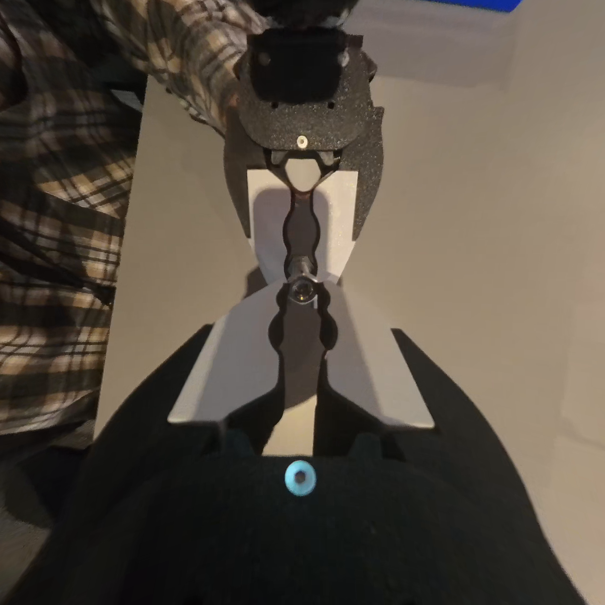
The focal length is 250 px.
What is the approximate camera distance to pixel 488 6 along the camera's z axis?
269 millimetres

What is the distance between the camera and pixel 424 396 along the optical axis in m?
0.070

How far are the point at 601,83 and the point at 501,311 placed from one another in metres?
0.267

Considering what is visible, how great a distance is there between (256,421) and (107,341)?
32.1cm

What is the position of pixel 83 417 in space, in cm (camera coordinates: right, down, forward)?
(-25.9, 13.6, 30.0)

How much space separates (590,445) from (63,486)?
1.982ft

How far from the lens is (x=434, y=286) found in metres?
0.271

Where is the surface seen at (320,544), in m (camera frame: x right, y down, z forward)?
(0.003, 0.039, 0.041)

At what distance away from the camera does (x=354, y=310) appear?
10.4 centimetres

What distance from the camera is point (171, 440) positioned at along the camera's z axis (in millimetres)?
59

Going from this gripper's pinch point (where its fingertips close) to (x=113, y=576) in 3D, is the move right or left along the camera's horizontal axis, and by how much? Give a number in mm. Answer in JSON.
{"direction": "left", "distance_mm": 28}

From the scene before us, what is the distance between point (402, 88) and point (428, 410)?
0.340 metres

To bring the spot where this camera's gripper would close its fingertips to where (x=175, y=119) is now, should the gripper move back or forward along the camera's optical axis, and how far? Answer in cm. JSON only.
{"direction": "forward", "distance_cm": 13.0}

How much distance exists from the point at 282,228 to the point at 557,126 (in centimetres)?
33.8

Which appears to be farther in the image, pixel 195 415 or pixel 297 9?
pixel 297 9

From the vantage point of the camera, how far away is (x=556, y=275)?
0.885 ft

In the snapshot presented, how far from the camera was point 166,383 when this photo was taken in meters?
0.072

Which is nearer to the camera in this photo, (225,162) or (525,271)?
(225,162)

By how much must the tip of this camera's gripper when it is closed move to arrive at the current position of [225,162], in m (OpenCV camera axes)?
(-0.046, -0.074, 0.007)

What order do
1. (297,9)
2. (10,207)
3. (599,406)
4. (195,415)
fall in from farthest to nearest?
(599,406), (10,207), (297,9), (195,415)

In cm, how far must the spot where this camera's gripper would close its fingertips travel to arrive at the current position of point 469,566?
11.9

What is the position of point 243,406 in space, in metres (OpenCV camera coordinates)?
(-0.015, 0.027, 0.066)

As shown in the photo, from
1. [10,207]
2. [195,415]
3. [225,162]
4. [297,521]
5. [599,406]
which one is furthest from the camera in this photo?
[599,406]

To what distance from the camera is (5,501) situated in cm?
32.3

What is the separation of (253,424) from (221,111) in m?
0.221

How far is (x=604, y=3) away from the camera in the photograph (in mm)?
273

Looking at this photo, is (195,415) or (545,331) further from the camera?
(545,331)
